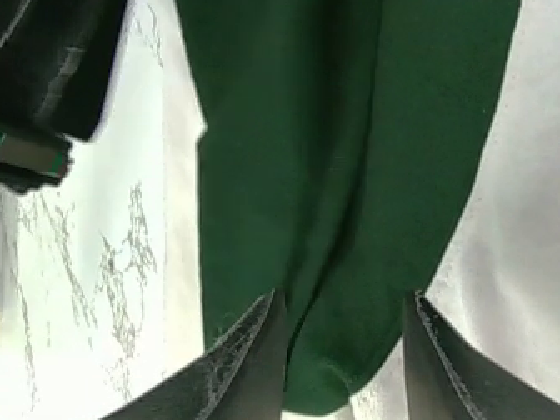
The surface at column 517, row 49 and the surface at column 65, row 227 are 334 mm apart.
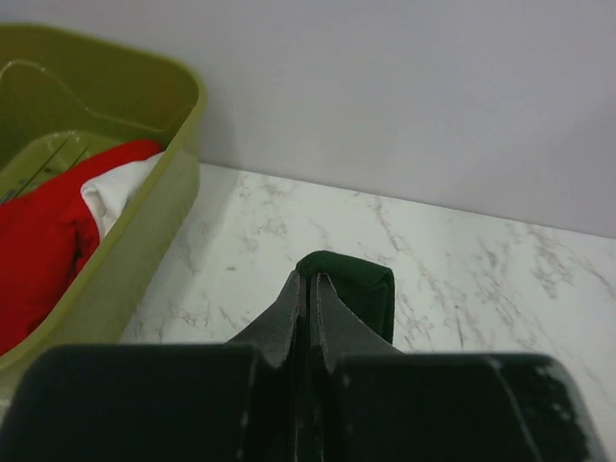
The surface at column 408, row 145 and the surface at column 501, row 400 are 513 mm apart.
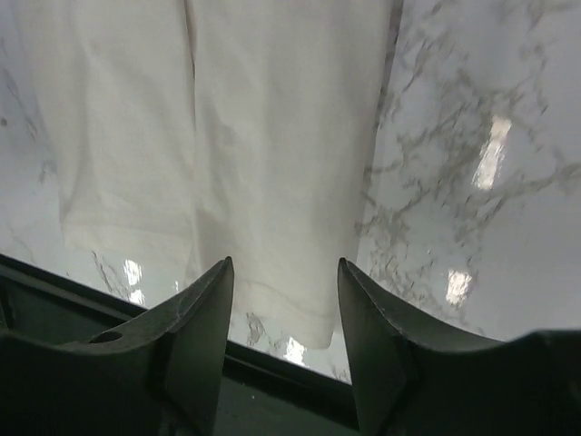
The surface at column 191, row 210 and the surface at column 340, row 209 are 103 mm apart.
